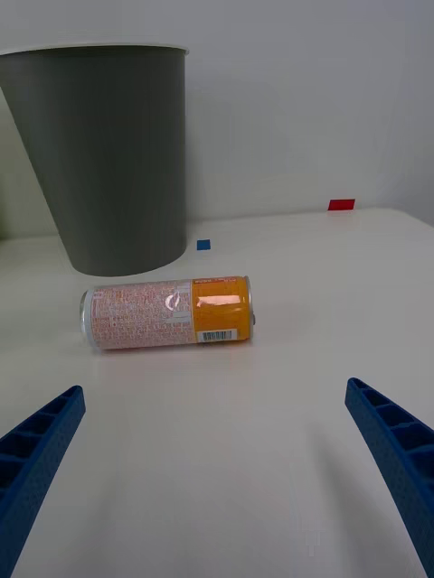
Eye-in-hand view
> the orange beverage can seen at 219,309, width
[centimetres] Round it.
5 centimeters
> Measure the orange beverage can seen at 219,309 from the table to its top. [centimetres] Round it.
It stands 5 centimeters high.
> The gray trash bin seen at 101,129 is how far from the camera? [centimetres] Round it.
Estimated at 33 centimeters.
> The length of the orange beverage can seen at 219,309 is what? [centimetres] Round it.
I'd guess 13 centimeters.
